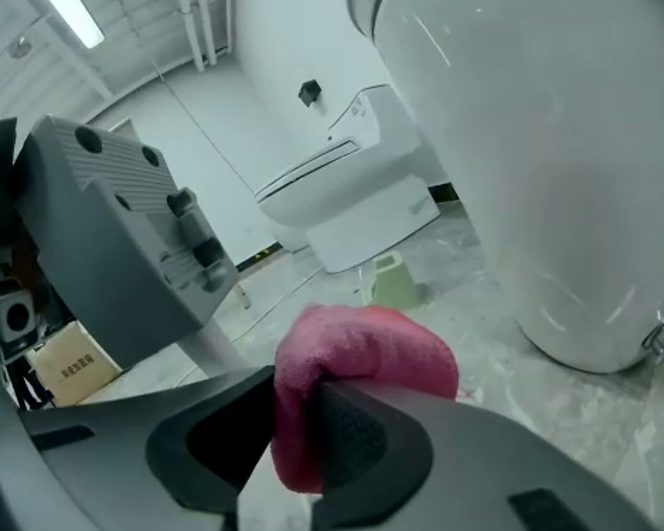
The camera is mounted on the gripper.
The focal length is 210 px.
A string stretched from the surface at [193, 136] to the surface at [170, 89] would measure 0.80 m.
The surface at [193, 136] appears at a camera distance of 1.95 m.
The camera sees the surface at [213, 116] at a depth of 1.99 m.
